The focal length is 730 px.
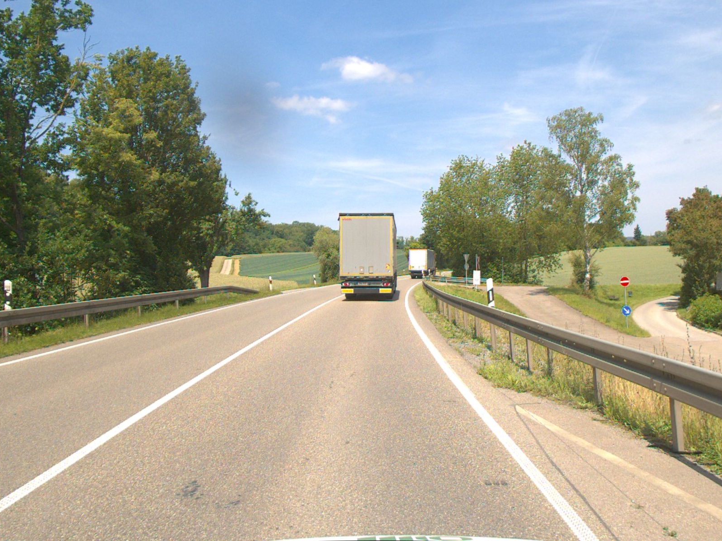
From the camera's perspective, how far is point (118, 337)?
17208 mm

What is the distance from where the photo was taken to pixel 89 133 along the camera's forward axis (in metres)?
31.4

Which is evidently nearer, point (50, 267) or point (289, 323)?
point (289, 323)

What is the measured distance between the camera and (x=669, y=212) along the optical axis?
64.7 meters

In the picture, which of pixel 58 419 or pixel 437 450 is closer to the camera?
pixel 437 450

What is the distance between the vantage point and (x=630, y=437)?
661cm

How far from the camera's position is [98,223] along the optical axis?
24794mm

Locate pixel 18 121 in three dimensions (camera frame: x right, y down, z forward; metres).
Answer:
(-10.99, -4.55, 23.56)

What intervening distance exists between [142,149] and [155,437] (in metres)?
26.9

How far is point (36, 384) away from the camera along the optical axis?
996cm

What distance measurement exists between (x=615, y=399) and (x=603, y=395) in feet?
0.87

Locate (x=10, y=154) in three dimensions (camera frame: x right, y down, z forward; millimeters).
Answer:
(-10323, -3244, 21660)

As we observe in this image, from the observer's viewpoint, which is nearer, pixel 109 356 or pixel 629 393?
pixel 629 393

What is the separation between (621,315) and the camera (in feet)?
170

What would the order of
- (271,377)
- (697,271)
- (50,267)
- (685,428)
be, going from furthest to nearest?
(697,271) > (50,267) > (271,377) > (685,428)

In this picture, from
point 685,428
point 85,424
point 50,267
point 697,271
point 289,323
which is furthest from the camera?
point 697,271

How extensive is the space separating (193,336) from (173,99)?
56.7 ft

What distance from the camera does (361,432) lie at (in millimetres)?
6833

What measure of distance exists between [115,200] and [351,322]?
13608 mm

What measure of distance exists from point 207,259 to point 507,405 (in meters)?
58.3

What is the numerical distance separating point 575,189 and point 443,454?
189ft

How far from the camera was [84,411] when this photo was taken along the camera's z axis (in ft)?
25.9

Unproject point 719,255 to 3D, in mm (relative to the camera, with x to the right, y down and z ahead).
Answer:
(29179, -1149, 58649)
